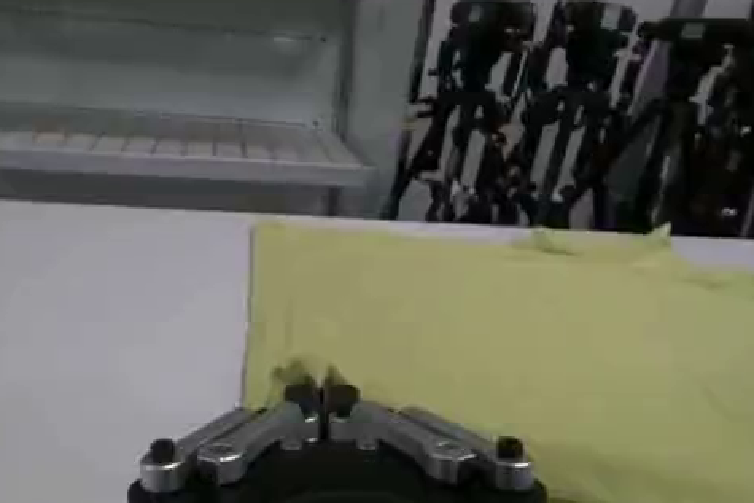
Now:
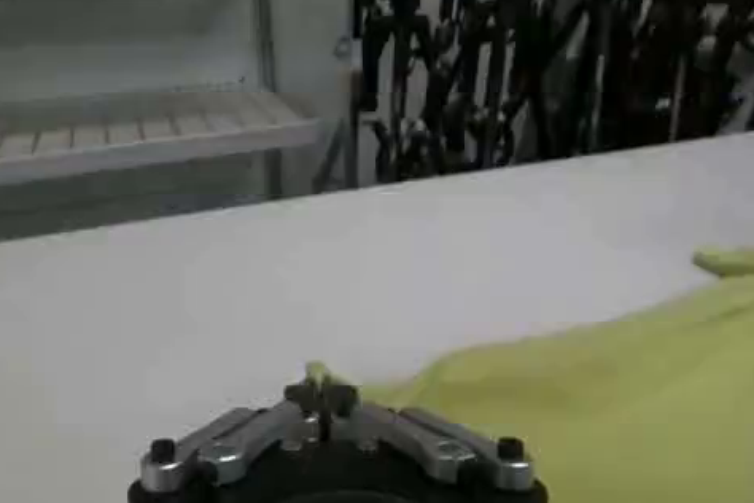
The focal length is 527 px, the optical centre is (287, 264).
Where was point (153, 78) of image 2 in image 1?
[239, 109]
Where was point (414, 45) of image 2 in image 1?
[478, 116]
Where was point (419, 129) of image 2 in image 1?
[470, 194]
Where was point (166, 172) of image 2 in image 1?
[233, 193]
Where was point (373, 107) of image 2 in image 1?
[434, 167]
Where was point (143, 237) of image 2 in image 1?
[183, 221]
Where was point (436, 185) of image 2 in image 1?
[442, 229]
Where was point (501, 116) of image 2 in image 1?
[557, 198]
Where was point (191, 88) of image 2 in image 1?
[271, 123]
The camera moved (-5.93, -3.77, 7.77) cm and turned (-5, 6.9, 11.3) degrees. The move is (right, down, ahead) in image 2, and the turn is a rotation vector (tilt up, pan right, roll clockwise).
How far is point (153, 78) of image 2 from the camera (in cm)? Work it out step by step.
Match in image 1: (239, 109)
Lens distortion: small
Corrected for the turn = (239, 109) rotated by (5, -6.9, -11.3) degrees = (136, 73)
Disparity in x = 136 - 153 = -17 px
Pixels from centre = 136 - 287 = -151 px
Depth = (focal length * move right - pixels from centre * move ahead) / disparity = (527 * (-5.93) - (-151) * 7.77) / (-17) = (-3125.11 - (-1173.27)) / (-17) = -1951.84 / (-17) = 114.8 cm
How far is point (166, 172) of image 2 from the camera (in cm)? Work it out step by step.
Match in image 1: (233, 193)
Lens distortion: small
Corrected for the turn = (233, 193) rotated by (5, -6.9, -11.3) degrees = (149, 163)
Disparity in x = 149 - 166 = -17 px
Pixels from centre = 149 - 287 = -138 px
Depth = (focal length * move right - pixels from centre * move ahead) / disparity = (527 * (-5.93) - (-138) * 7.77) / (-17) = (-3125.11 - (-1072.26)) / (-17) = -2052.85 / (-17) = 120.8 cm
